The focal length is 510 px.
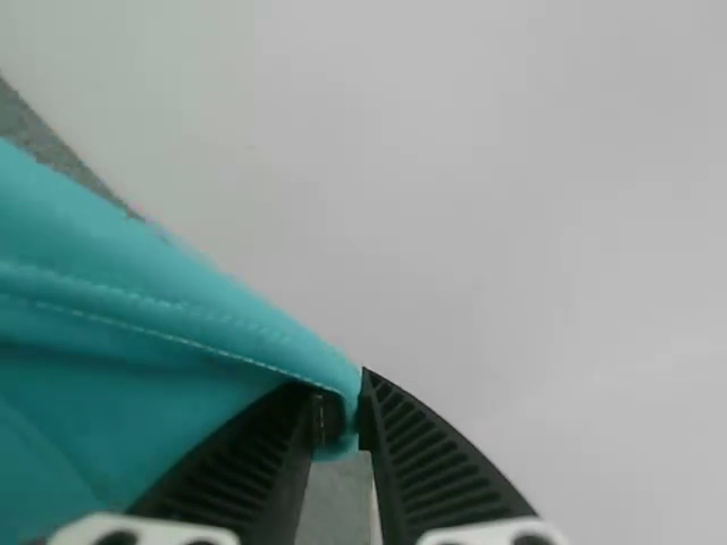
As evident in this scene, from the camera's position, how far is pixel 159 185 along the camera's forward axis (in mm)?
451

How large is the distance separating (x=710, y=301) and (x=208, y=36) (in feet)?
1.634

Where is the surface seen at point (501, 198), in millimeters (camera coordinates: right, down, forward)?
(113, -67, 457)

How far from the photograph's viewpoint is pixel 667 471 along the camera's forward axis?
0.554m

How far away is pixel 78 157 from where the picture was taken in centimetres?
41.7

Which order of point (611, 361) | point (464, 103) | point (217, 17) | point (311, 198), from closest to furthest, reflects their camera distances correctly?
1. point (217, 17)
2. point (464, 103)
3. point (311, 198)
4. point (611, 361)

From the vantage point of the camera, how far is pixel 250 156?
43.9cm

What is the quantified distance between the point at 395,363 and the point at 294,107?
291 mm

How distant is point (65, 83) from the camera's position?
15.40 inches

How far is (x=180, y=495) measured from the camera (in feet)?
0.269

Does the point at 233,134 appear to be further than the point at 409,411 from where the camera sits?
Yes

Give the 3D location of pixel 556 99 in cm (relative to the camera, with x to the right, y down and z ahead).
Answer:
(14.5, -13.9, 41.0)

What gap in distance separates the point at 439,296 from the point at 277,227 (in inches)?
6.87

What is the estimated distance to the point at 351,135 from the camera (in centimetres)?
43.5

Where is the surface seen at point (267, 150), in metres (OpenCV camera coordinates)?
(-0.091, -0.105, 0.437)

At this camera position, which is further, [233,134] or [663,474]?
[663,474]

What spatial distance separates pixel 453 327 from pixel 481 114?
0.222m

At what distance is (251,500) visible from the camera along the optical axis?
84mm

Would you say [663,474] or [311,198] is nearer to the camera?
[311,198]

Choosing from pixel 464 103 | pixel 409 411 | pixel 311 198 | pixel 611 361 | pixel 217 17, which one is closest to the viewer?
pixel 409 411

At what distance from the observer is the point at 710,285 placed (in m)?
0.480

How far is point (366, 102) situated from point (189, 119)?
0.145 m

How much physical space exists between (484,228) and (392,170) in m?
0.102
